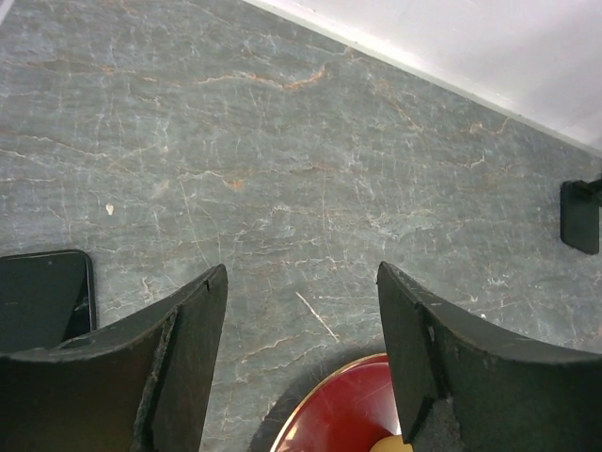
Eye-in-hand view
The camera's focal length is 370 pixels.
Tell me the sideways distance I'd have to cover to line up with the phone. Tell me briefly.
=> Best guess: 21.5 cm left.
